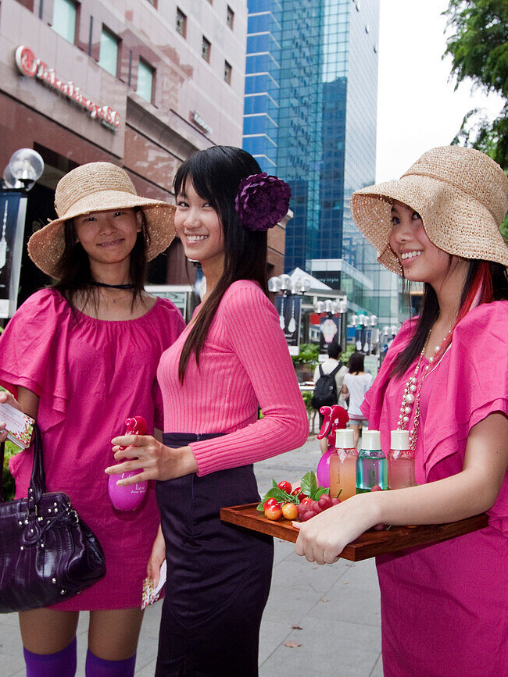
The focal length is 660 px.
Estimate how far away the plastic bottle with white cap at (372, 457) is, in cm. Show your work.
Edge pixels: (368, 429), (368, 491)
Physical span ≈ 12.9 cm
Span in the image = 491 − 429 = 62 px
Distance = focal length × physical span ÷ span in the image = 660 × 12.9 ÷ 62 = 137.3 cm
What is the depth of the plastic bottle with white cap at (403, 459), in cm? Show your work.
Edge pixels: (399, 429), (402, 488)
Physical span ≈ 12.4 cm
Span in the image = √((402 − 399)² + (488 − 429)²) = 59 px
Distance = focal length × physical span ÷ span in the image = 660 × 12.4 ÷ 59 = 138.7 cm
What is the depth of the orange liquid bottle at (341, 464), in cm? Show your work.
Edge pixels: (345, 428), (341, 501)
Physical span ≈ 15.4 cm
Span in the image = √((345 − 341)² + (501 − 428)²) = 73 px
Distance = focal length × physical span ÷ span in the image = 660 × 15.4 ÷ 73 = 139.2 cm
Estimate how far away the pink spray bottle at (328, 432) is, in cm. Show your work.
Edge pixels: (335, 404), (327, 487)
Physical span ≈ 20.6 cm
Span in the image = √((335 − 327)² + (487 − 404)²) = 83 px
Distance = focal length × physical span ÷ span in the image = 660 × 20.6 ÷ 83 = 163.8 cm
